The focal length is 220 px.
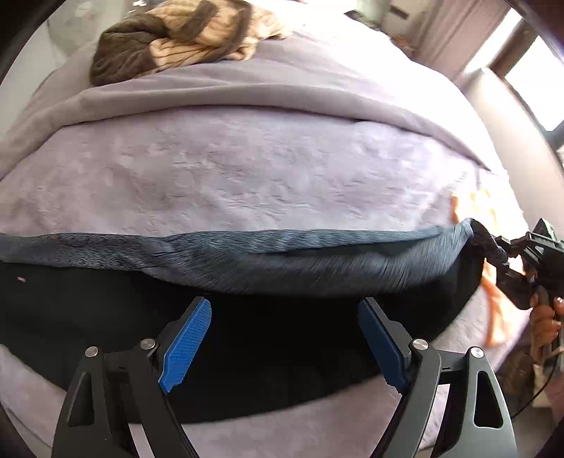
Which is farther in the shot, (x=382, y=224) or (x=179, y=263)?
(x=382, y=224)

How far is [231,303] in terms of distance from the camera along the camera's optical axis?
0.195m

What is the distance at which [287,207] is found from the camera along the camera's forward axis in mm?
238

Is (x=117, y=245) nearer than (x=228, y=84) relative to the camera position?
Yes

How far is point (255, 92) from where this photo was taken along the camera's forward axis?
0.263 meters

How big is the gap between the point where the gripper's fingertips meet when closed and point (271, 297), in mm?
77

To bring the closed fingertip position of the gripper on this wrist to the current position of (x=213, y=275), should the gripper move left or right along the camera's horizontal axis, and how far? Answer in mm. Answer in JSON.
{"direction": "left", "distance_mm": 63}

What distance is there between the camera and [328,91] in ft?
0.908

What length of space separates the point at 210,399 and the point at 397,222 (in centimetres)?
30.3

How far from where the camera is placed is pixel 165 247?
0.186 metres

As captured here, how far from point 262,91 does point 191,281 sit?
271 mm

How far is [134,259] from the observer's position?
18.4 cm

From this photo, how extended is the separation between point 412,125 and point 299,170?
0.277 m

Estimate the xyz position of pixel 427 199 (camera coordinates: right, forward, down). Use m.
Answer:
(0.237, 0.292, -0.065)

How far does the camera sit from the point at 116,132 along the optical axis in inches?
8.97

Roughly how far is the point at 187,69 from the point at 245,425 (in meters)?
0.505

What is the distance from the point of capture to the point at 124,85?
22.3 cm

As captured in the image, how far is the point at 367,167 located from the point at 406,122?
16.8cm

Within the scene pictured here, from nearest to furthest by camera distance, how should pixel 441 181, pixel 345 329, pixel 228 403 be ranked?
pixel 228 403, pixel 345 329, pixel 441 181

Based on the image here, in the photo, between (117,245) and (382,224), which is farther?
(382,224)

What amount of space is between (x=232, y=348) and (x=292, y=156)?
22.6cm

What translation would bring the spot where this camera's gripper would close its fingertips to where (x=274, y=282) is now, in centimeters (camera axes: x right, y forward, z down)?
(-0.5, 7.3, 0.5)

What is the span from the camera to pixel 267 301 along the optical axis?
0.665 ft

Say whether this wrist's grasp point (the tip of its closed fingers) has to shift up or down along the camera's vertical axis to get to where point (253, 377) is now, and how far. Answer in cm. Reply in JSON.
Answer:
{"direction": "down", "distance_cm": 9.4}

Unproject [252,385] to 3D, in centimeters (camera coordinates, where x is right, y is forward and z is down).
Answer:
(-2.6, 17.0, 13.6)

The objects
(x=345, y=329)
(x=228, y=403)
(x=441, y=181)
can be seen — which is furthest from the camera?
(x=441, y=181)

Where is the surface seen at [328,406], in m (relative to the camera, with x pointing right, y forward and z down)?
(0.049, 0.170, 0.169)
